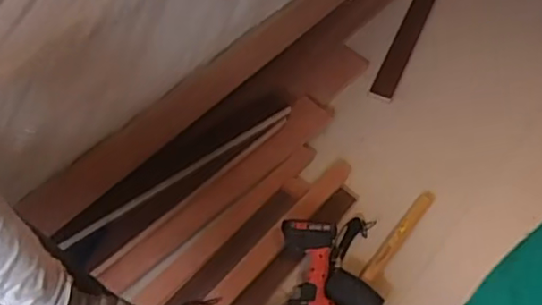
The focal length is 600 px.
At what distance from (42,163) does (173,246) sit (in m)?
0.38

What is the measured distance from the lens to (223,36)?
1.19 meters

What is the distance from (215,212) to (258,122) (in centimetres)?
22.7

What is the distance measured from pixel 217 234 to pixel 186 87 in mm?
343

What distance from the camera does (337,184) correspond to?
1394 mm

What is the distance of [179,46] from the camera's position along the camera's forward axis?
3.652ft

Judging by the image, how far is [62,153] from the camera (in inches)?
42.06

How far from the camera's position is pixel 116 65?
1.03 m

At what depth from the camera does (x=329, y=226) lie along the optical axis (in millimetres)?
1242

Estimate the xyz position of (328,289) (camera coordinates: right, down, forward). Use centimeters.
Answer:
(11.7, 27.1, 123.1)

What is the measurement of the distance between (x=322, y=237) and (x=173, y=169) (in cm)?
37.2

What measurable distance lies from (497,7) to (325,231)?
102.3 cm

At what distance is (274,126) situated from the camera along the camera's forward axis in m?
1.44

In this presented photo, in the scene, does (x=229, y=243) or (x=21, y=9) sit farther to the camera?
(x=229, y=243)

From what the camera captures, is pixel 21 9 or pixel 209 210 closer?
pixel 21 9

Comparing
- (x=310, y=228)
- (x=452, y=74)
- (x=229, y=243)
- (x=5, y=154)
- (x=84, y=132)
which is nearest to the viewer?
(x=5, y=154)

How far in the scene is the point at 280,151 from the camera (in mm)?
1428

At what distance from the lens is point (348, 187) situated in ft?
4.56

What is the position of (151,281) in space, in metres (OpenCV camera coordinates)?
(-0.240, 0.261, 1.308)

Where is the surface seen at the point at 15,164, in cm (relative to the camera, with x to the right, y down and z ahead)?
(-39.4, 1.5, 100.1)

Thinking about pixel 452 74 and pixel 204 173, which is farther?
pixel 452 74

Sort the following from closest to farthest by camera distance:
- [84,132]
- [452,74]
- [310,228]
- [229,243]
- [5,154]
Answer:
[5,154] → [84,132] → [310,228] → [229,243] → [452,74]

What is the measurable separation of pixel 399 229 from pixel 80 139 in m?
0.68
